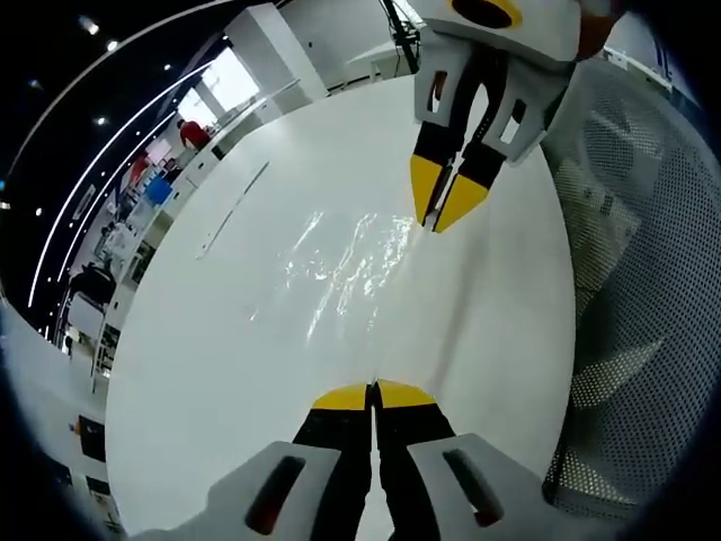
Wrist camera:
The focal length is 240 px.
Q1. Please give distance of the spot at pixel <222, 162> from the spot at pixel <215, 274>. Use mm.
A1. 834 millimetres.

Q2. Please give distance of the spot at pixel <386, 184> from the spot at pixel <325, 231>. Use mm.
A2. 100 millimetres.

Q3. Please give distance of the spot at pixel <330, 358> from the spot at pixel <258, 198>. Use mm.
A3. 372 millimetres.

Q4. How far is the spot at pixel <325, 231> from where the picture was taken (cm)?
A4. 29.0 centimetres.

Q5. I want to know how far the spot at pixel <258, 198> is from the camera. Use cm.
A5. 43.1 centimetres.

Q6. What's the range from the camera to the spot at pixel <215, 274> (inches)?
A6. 13.9 inches.

